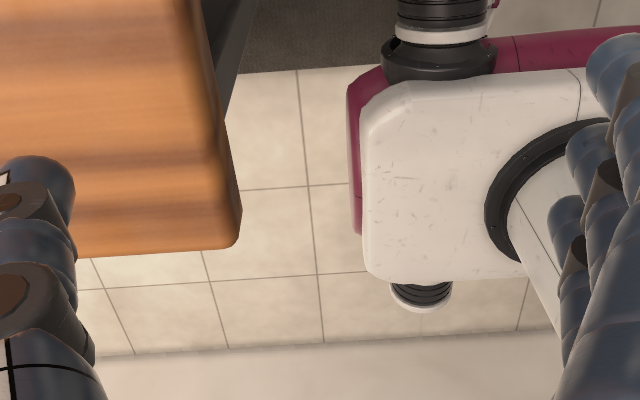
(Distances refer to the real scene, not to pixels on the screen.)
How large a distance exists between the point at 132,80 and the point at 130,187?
0.060 meters

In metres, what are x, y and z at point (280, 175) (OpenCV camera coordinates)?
(-0.094, -0.058, 1.190)

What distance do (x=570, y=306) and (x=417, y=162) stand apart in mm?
408

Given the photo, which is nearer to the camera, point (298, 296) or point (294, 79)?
point (294, 79)

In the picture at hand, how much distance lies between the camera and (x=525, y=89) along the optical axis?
0.480m

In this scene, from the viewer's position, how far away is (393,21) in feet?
3.167

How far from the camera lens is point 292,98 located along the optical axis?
1073 millimetres

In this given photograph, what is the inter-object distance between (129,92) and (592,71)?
0.187 metres

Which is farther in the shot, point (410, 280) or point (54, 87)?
point (410, 280)

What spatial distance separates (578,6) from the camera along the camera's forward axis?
3.185 feet

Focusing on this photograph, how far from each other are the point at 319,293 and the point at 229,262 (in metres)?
0.275

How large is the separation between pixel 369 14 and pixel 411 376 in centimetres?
101.4

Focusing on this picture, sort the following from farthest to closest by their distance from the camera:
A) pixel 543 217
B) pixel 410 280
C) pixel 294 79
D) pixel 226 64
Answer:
pixel 294 79 > pixel 410 280 > pixel 543 217 > pixel 226 64

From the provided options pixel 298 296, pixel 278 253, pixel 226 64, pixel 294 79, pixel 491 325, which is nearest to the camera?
pixel 226 64

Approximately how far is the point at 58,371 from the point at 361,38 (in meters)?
0.978

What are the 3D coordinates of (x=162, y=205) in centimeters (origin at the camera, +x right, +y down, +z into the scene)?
(-8.3, 0.3, 26.4)

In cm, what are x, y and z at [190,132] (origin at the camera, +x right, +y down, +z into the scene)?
(-6.2, -3.2, 23.9)

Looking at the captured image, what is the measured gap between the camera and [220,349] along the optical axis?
157.5cm

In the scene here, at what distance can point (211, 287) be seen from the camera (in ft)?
4.627

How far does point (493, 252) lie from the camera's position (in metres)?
0.593

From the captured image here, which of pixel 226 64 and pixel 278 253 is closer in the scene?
pixel 226 64

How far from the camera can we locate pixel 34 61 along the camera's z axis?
0.710ft

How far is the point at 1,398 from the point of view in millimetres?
70
